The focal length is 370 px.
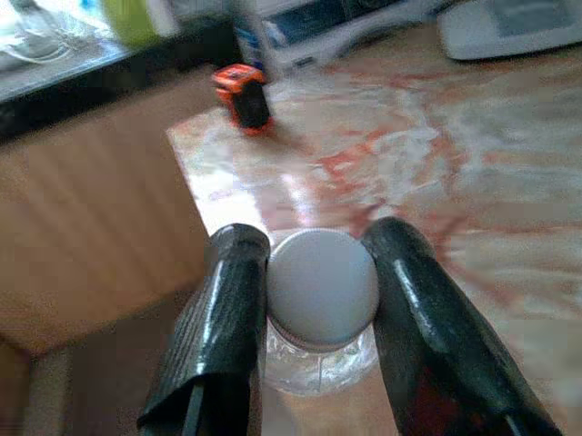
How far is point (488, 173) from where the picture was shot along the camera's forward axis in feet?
1.282

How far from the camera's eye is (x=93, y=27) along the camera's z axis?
1.224m

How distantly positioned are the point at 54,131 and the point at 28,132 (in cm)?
5.7

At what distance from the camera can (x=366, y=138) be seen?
20.04 inches

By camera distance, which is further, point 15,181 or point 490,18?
point 15,181

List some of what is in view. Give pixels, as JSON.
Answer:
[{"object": "white-capped clear bottle", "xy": [322, 289]}]

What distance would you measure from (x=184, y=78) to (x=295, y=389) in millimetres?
1030

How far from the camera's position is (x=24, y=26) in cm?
119.0

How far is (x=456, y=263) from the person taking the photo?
0.315m

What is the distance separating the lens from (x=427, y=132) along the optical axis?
18.93 inches

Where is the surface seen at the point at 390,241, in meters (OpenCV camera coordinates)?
(0.023, 0.006, 0.086)

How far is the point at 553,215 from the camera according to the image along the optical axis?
32.8 cm

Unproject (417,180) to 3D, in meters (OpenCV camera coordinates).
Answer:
(0.140, -0.041, 0.410)

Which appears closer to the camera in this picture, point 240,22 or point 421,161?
point 421,161

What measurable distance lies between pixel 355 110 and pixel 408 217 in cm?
27.5

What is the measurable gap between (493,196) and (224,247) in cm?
35.5

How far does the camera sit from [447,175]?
1.325 feet
